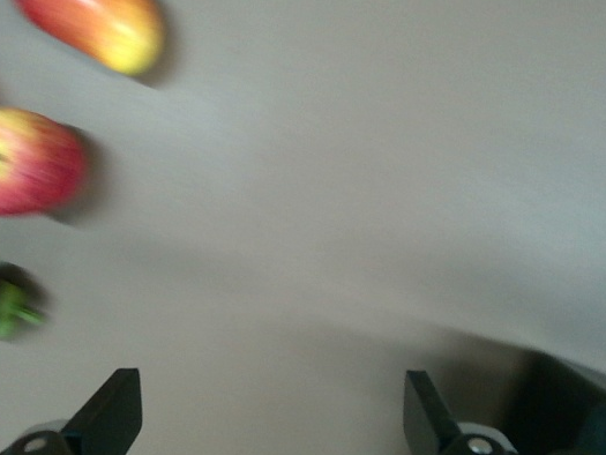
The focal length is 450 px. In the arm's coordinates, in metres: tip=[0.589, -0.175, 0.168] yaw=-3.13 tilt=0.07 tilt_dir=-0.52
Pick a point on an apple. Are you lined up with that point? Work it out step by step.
Apple: pixel (17, 163)
Going straight down, the gripper lands at: (301, 296)
Error right in the image ≈ -0.174 m
Error up in the image ≈ 0.098 m
Image right, in the arm's axes = (cos(yaw), sin(yaw)) = (cos(-3.13), sin(-3.13)) = (-1.000, -0.012)
Image up, in the arm's axes = (-sin(yaw), cos(yaw)) = (0.012, -1.000)
Move = error right × image right + error up × image up = -0.174 × (-1.000, -0.012) + 0.098 × (0.012, -1.000) = (0.175, -0.096) m
New position = tip + move = (0.589, -0.175) + (0.175, -0.096) = (0.764, -0.271) m
Distance to move = √(0.175² + (-0.096)²) = 0.200 m
Lined up (within 0.02 m)? 0.200 ≥ 0.02, so no
